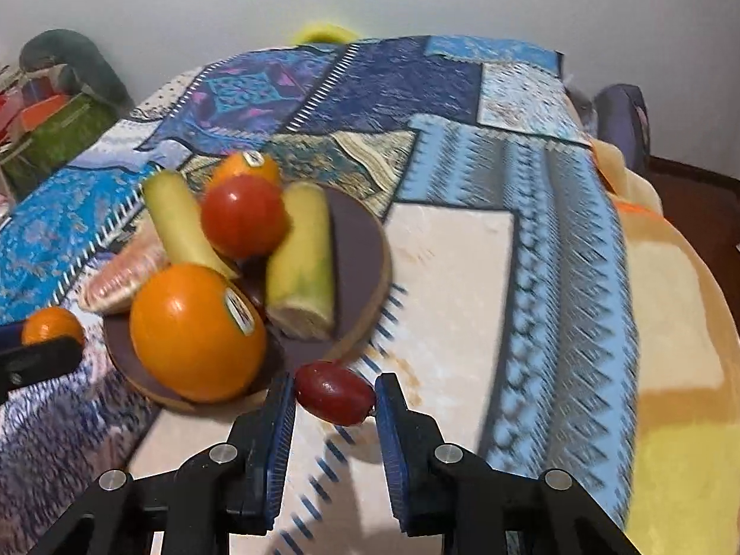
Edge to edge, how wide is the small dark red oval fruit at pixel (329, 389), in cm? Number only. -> 1.8
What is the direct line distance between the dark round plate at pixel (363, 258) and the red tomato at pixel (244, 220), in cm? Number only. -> 7.3
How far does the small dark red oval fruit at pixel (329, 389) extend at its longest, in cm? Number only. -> 2.7
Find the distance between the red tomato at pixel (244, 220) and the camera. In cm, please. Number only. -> 18.7
